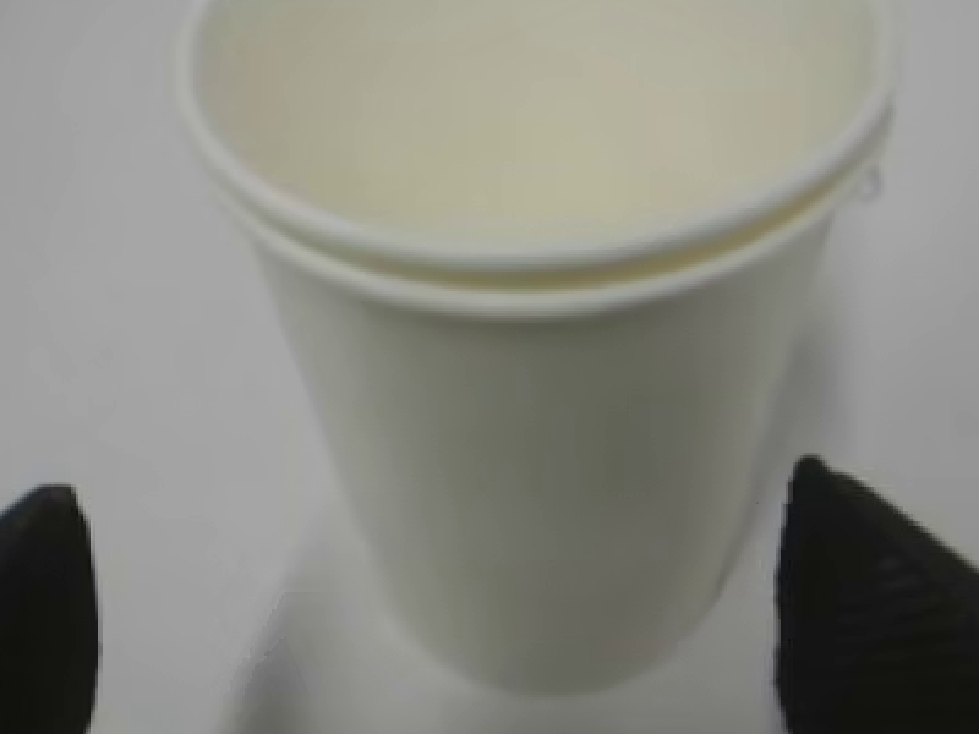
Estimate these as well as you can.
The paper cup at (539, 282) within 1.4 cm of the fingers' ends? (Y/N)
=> N
